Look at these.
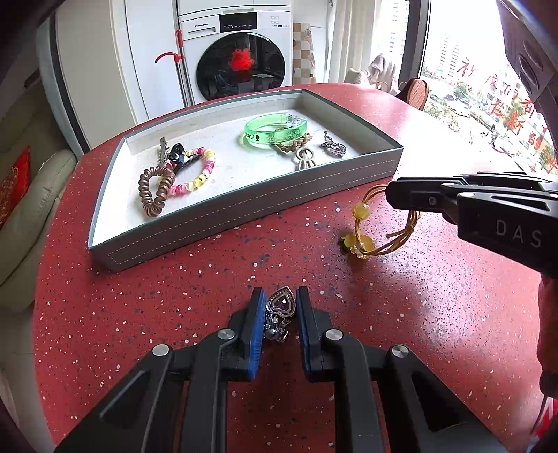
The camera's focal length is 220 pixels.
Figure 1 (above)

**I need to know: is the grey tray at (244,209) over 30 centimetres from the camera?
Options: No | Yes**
No

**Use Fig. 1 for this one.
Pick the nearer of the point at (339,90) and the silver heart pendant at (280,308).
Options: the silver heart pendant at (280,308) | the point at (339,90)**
the silver heart pendant at (280,308)

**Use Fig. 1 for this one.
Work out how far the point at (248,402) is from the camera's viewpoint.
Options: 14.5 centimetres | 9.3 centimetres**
9.3 centimetres

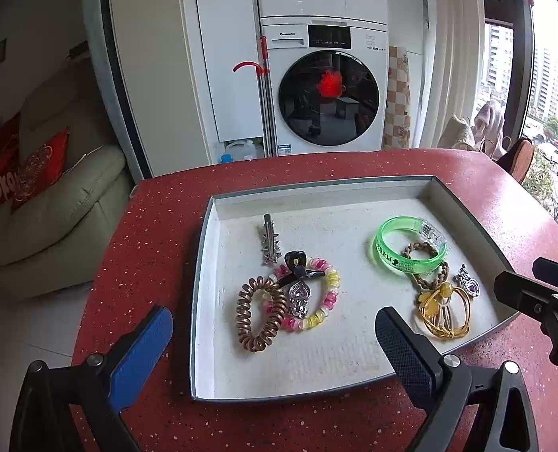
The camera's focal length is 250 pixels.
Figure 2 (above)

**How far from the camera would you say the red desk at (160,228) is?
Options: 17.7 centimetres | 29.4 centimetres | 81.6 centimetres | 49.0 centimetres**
29.4 centimetres

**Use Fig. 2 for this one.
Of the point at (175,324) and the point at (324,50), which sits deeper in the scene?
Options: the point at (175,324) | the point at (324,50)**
the point at (324,50)

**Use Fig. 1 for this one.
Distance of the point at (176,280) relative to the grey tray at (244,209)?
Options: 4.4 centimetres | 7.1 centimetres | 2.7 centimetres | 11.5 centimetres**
7.1 centimetres

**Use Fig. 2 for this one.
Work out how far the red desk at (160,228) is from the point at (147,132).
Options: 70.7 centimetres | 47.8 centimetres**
70.7 centimetres

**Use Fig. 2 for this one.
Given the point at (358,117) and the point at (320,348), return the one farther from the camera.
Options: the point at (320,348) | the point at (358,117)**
the point at (358,117)

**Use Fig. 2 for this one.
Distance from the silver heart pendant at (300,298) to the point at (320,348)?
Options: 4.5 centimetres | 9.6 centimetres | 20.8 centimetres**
4.5 centimetres

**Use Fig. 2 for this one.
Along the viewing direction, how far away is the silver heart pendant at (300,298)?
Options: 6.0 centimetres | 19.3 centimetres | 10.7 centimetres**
19.3 centimetres

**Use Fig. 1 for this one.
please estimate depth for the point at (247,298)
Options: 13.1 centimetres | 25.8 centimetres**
13.1 centimetres

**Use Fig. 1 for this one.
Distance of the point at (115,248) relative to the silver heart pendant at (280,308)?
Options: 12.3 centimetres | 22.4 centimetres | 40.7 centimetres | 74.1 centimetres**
12.3 centimetres

